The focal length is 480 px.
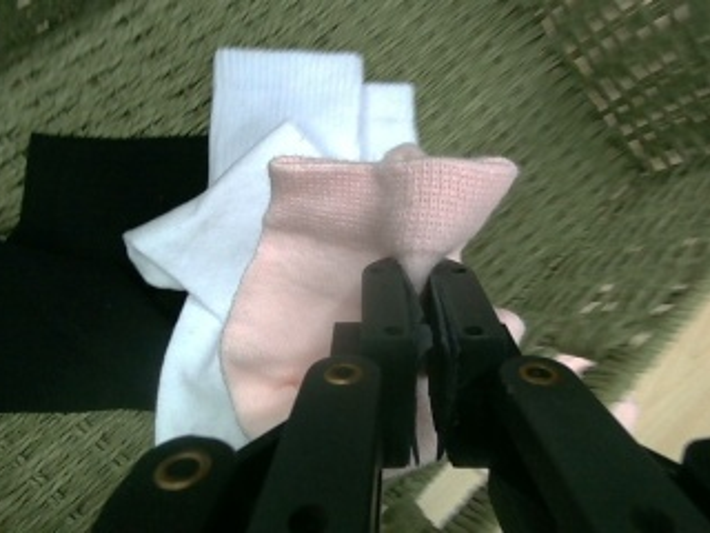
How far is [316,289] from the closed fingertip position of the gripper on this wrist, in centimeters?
3.5

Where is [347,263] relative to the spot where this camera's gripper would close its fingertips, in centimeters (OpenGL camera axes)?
(-1.5, 0.8, -1.9)

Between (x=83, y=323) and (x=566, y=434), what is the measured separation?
0.194 metres

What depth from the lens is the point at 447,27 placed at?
0.265 m

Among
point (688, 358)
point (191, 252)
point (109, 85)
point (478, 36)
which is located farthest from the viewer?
point (688, 358)

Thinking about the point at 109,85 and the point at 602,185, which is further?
the point at 602,185

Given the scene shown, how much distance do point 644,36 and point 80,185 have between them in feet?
0.902

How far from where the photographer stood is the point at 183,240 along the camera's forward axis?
0.656 feet

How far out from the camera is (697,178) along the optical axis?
0.227 m

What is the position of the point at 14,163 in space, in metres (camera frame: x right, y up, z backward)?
(-0.150, 0.045, -0.215)

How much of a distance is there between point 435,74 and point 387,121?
0.045 meters

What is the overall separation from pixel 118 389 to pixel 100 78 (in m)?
0.141

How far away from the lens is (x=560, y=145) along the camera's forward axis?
0.277 metres

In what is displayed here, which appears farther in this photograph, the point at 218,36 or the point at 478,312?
the point at 218,36

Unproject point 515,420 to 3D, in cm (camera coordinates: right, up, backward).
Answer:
(2.2, -2.1, -6.4)

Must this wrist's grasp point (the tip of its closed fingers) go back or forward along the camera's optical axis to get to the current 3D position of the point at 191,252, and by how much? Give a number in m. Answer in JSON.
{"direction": "forward", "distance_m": 0.086}

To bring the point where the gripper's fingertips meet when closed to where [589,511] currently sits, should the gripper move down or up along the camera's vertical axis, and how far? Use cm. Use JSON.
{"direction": "down", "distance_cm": 1.7}

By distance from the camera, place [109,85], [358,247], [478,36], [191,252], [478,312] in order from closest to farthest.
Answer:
[478,312] < [358,247] < [191,252] < [109,85] < [478,36]

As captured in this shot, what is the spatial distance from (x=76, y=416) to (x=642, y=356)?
0.746 feet

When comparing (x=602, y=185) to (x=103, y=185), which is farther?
(x=602, y=185)

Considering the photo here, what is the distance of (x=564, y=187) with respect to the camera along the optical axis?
27.6 centimetres

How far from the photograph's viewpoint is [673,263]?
0.589 feet

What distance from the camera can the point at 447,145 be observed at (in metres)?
0.261

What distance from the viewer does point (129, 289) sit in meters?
0.206

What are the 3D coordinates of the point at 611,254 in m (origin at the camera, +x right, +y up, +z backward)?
(0.123, 0.006, -0.228)

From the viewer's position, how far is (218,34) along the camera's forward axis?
23.7cm

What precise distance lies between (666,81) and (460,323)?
0.233 meters
